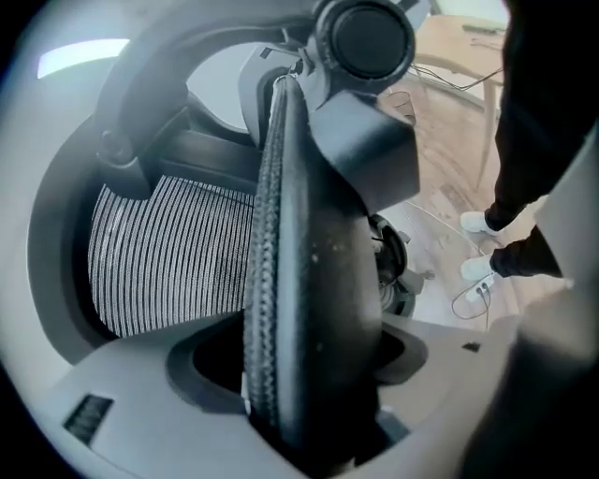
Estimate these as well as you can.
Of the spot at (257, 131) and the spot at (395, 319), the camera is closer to the spot at (395, 319).
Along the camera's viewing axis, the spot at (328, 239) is 0.065 metres out.
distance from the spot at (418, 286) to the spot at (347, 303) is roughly 0.551 metres
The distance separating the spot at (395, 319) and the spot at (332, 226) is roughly 0.075 metres.
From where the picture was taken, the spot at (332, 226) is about 0.069 metres away.
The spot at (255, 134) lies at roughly 0.144 metres from the camera.
